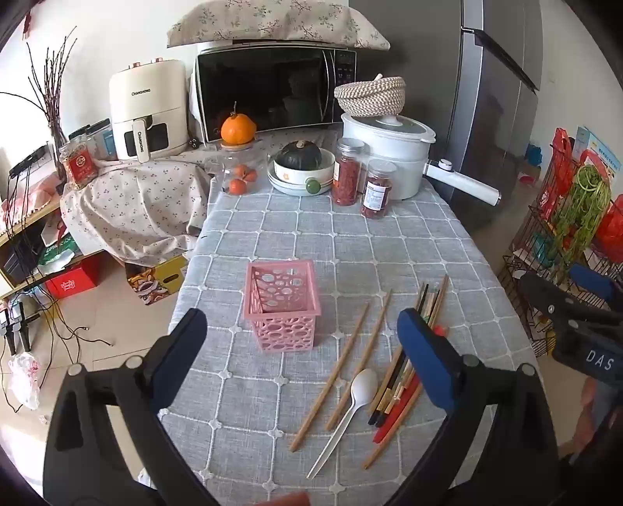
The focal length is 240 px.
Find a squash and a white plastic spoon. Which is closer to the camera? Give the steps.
Squash: pixel (299, 155), depth ≈ 51.7 cm
White plastic spoon: pixel (364, 385), depth ≈ 24.1 cm
Comparison: 24.1 < 51.7
Closer: white plastic spoon
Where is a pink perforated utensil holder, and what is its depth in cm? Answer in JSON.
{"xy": [282, 304], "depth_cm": 32.2}
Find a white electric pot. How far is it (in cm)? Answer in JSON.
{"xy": [399, 139], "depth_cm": 42.4}
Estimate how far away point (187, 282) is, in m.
0.371
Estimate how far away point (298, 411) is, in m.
0.228
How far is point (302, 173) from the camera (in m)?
0.499
